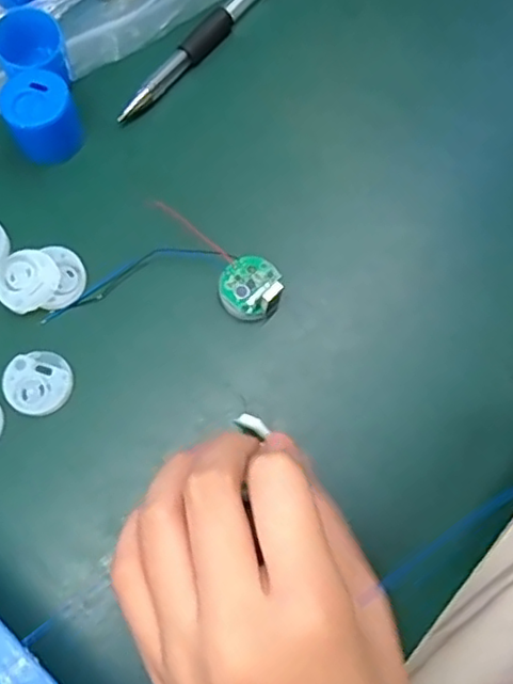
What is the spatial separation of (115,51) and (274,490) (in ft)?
0.736

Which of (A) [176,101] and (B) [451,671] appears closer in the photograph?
(A) [176,101]

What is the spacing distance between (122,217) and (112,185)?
0.016 metres

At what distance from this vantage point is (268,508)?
195mm

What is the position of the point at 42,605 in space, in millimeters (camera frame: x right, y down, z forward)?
(-78, 96, 246)

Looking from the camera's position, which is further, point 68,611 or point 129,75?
point 129,75

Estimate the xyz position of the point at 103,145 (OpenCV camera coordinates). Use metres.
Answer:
(-0.068, -0.088, 0.294)

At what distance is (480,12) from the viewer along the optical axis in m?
0.335

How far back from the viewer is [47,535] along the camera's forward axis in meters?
0.254

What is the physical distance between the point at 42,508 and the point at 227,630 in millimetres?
107

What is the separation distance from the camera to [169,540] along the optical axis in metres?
0.201

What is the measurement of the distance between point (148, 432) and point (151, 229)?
0.280 feet

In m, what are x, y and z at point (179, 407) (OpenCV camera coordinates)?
(-0.031, 0.026, 0.267)

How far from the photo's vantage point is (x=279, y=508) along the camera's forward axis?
19.5 cm

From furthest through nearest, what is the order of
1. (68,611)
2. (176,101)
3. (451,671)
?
1. (451,671)
2. (176,101)
3. (68,611)

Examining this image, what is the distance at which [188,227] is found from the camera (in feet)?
0.917

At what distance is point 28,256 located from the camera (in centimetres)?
27.2

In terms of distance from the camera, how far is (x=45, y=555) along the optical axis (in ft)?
0.825

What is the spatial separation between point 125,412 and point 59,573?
0.063m

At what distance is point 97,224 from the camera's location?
11.24 inches

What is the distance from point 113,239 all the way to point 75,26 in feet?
0.384

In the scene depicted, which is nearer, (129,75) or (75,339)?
(75,339)

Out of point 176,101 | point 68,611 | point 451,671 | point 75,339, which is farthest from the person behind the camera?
point 451,671
